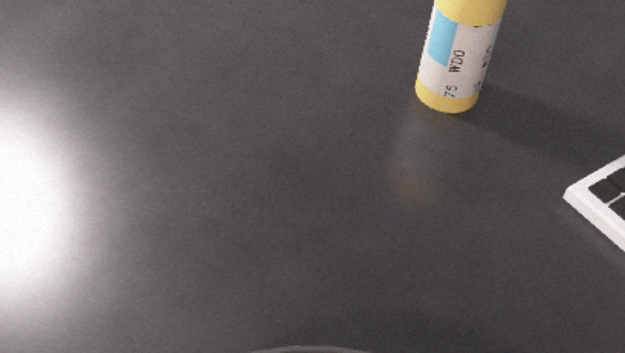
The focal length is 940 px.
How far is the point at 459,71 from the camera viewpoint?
68.2 cm

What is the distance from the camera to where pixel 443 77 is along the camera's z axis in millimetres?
689

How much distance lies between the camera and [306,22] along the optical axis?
0.77m

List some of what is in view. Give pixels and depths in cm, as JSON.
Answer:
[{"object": "bottle", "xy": [465, 22], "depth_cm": 65.1}]

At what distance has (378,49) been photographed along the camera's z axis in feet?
2.48

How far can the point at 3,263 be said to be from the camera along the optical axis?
579 mm

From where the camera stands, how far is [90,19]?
0.75 m

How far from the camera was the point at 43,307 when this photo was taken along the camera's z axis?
0.56 meters
